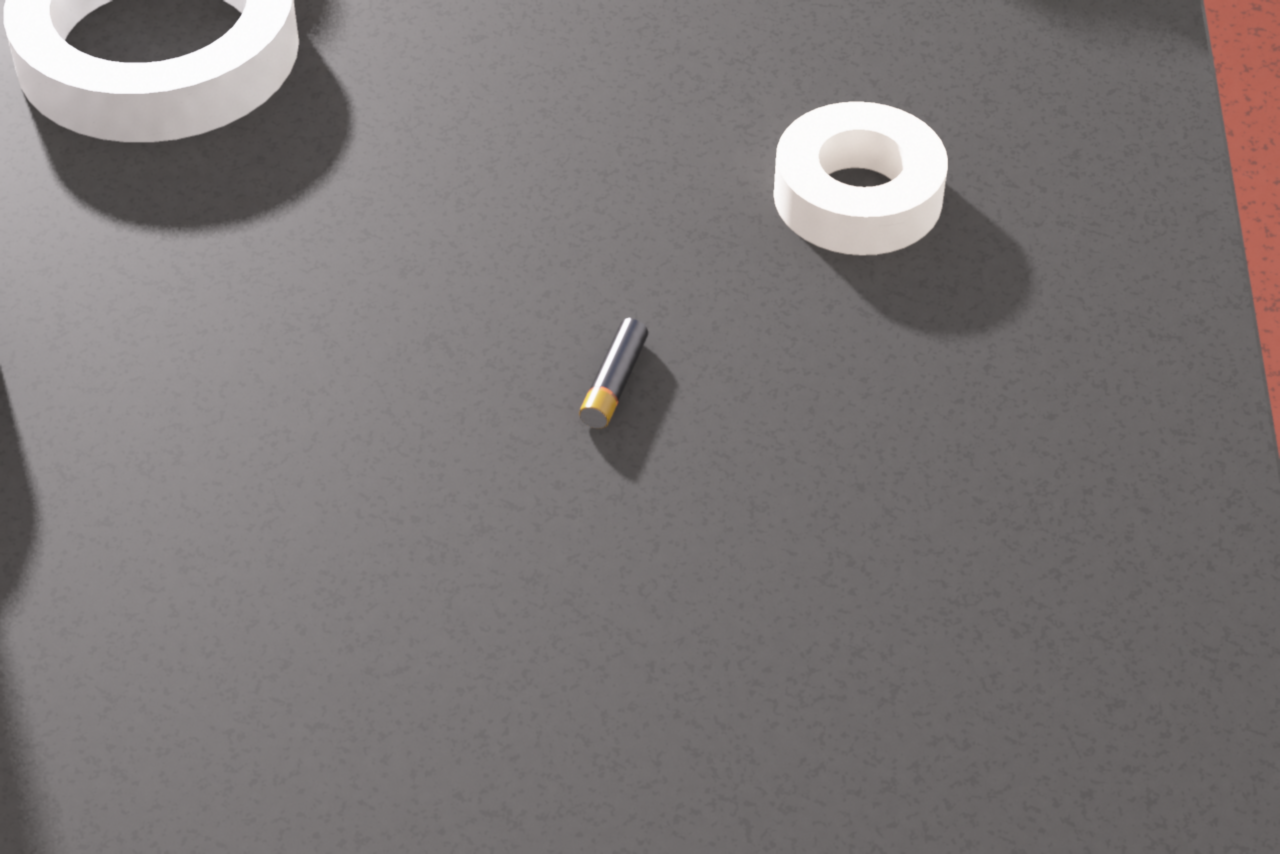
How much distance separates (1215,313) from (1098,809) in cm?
21.6

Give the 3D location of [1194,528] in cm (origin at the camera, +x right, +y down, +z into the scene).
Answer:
(18.0, 3.3, 77.7)

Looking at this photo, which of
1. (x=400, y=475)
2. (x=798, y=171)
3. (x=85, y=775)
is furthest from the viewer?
(x=798, y=171)

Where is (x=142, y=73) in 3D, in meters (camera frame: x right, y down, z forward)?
(-0.185, -0.132, 0.891)

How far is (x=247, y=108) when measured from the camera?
2.987ft

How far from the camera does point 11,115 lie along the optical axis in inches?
35.86

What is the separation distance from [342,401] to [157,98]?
6.13 inches

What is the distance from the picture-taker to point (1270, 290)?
2147 mm

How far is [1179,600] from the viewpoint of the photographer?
75.8cm

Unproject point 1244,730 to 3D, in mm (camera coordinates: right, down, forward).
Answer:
(183, 92, 725)

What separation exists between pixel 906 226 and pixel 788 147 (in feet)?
0.175

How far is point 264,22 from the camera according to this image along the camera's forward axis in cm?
91.1

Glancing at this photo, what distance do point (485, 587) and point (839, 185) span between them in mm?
208

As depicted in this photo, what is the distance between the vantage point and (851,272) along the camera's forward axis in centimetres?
85.6

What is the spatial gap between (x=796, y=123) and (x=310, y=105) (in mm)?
188

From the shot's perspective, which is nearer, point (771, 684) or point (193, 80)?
point (771, 684)

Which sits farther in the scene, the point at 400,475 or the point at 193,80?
the point at 193,80

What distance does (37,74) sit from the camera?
0.895 m

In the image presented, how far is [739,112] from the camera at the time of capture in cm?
91.4

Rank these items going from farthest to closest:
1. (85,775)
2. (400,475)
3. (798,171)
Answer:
(798,171) → (400,475) → (85,775)

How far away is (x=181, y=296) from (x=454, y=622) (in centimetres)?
17.8

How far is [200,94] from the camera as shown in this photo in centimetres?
89.1

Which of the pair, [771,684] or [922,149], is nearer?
[771,684]
